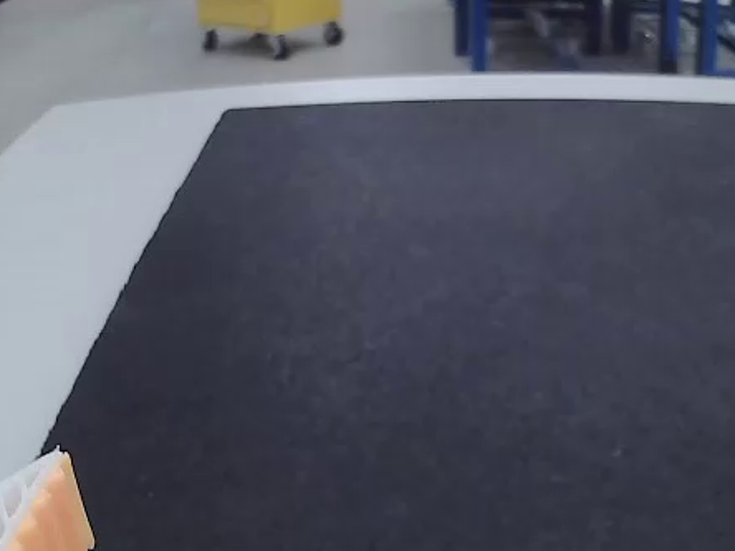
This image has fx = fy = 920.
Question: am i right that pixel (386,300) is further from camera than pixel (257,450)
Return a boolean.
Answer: True

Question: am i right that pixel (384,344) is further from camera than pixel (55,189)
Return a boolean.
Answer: False

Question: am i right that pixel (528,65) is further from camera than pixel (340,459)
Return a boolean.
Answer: True

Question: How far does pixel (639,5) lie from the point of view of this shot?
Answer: 432.4 centimetres

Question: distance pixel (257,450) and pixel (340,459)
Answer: 4.2 centimetres

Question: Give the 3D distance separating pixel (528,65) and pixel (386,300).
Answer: 354.4 centimetres

